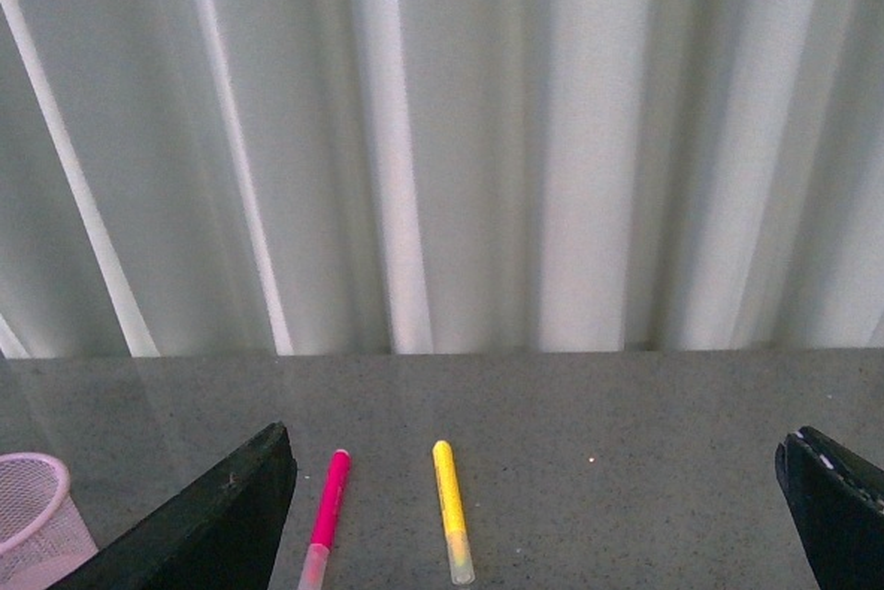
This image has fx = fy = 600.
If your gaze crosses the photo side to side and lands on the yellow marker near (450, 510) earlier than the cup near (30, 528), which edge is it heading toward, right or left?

Left

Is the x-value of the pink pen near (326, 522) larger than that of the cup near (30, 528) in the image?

Yes

